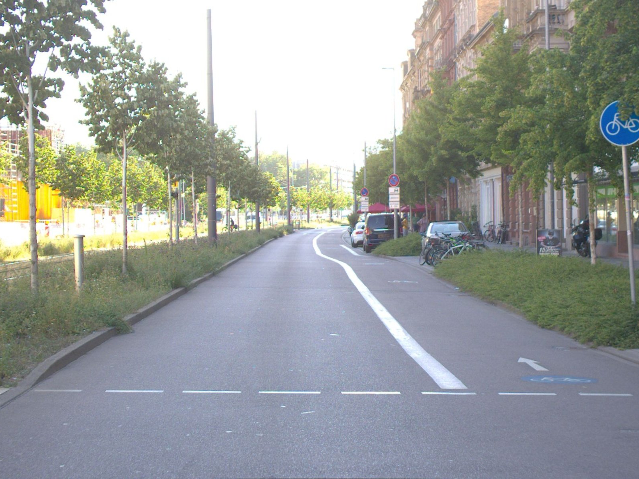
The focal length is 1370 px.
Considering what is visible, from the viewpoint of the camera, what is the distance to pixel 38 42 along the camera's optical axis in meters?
19.4

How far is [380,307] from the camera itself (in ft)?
84.8

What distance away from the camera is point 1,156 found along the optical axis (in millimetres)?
59018

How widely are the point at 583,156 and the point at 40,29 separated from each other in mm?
13242

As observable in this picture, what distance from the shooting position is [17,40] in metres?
20.1

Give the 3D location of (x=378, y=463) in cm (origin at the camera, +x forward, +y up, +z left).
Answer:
(880, -143, -38)

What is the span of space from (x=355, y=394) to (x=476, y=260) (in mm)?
25401

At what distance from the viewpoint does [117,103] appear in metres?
28.8

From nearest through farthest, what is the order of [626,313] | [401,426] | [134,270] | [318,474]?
[318,474] → [401,426] → [626,313] → [134,270]

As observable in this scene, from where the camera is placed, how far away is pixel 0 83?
18585 millimetres

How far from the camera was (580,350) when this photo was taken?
1752 cm

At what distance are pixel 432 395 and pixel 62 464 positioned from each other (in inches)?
180

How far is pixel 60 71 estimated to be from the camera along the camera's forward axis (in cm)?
1881

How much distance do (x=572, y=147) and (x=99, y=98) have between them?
10.2 meters

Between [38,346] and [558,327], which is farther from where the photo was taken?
[558,327]

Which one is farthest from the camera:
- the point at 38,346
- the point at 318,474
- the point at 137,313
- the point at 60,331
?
the point at 137,313

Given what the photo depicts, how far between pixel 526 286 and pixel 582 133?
13.1 feet

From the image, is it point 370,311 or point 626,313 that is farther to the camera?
point 370,311

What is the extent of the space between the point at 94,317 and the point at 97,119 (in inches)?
460

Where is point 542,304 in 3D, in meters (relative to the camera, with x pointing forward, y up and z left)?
(22.82, -1.08, -3.72)

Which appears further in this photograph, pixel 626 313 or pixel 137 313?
pixel 137 313

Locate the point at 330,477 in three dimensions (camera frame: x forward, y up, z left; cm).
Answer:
(830, -143, -7)

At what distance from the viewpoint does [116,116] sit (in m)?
28.8
